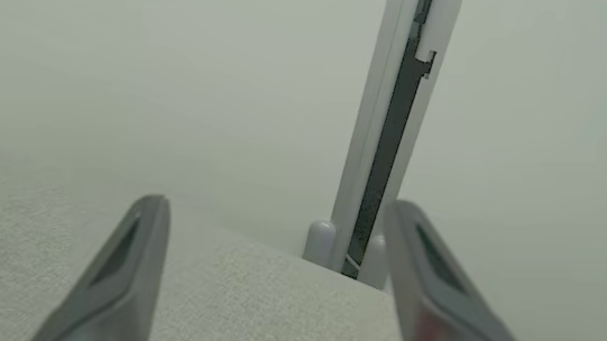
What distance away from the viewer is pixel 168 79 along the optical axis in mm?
772

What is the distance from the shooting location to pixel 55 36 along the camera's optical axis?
2.650ft

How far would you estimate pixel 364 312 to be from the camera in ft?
1.317

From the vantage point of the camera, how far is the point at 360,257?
796 millimetres

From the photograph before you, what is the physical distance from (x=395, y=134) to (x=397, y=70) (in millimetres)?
86

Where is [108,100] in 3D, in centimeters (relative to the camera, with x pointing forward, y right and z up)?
(81.5, -29.2, 10.6)

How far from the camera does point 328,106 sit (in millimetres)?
715

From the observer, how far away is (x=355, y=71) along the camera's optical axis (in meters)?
0.690

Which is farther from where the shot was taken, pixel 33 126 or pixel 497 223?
pixel 33 126

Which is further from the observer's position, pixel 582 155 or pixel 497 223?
pixel 497 223

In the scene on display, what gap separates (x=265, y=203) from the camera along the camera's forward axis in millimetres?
790

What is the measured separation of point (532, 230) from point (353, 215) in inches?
8.92

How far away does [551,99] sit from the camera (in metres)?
0.636

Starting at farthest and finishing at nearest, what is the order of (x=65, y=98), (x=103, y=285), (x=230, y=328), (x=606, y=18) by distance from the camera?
1. (x=65, y=98)
2. (x=606, y=18)
3. (x=230, y=328)
4. (x=103, y=285)

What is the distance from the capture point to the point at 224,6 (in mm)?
713

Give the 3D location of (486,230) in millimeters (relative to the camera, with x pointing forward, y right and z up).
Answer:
(710, 234, -77)

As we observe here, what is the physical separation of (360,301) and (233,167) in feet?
1.345

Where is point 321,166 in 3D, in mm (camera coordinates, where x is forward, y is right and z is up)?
(745, 24, 6)

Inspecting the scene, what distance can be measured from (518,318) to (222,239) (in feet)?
1.539

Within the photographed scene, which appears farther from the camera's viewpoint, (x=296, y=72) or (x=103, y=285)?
(x=296, y=72)

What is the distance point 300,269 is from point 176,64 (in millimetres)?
432

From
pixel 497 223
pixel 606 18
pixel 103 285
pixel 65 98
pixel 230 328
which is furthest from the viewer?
pixel 65 98

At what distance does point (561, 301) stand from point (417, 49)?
1.210ft
